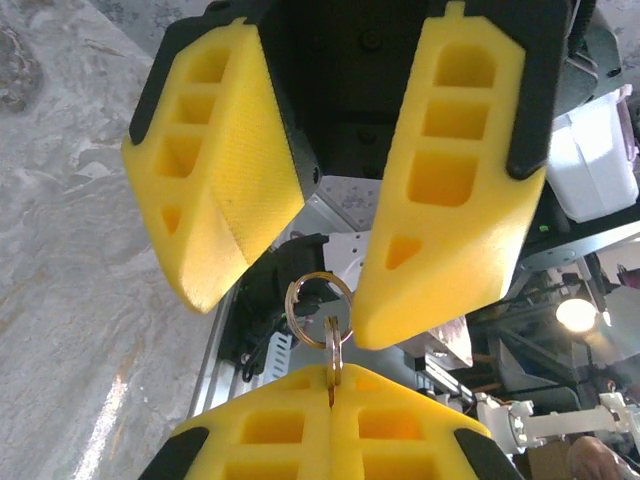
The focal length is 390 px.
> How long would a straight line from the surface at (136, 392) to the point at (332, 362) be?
Approximately 376 millimetres.
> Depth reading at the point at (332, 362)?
About 86 millimetres.
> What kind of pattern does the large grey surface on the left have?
A marbled, veined pattern
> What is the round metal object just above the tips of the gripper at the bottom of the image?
A metal split ring
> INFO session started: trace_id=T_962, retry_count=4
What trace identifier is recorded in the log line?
The recorded trace identifier is T_962.
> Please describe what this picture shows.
Two yellow-fingered robotic grippers face each other near a metal ring, with a grey marbled surface to the left and a cluttered workspace in the background.
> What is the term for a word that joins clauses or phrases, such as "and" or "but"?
Such a word is called a conjunction.
